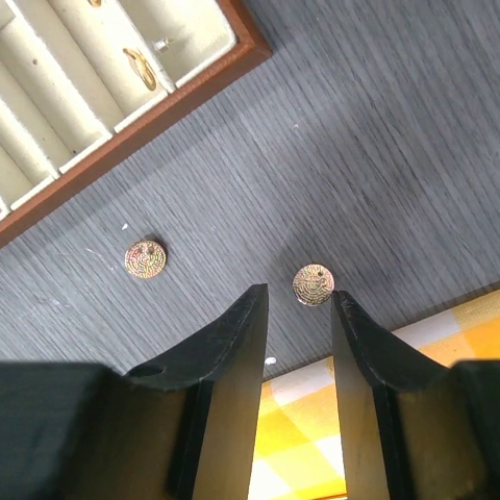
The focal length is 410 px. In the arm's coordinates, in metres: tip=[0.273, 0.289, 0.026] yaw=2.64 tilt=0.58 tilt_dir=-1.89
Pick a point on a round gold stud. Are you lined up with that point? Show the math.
Round gold stud: pixel (314, 283)
Spot straight below the gripper: (299, 290)
Error right in the picture ≈ 0.005 m
Error up in the picture ≈ 0.003 m
Picture right, in the arm's axes = (cos(yaw), sin(yaw)) = (cos(2.64), sin(2.64)) = (-0.877, 0.481)
Picture up, in the arm's axes = (-sin(yaw), cos(yaw)) = (-0.481, -0.877)
Move = error right * picture right + error up * picture up = 0.005 * (-0.877, 0.481) + 0.003 * (-0.481, -0.877) = (-0.006, 0.000) m
Goal = tip + move = (0.273, 0.289) + (-0.006, 0.000) = (0.267, 0.289) m
Distance to move = sqrt((-0.006)^2 + 0.000^2) = 0.006 m
Lined up (within 0.02 m)? 0.006 < 0.02, so yes
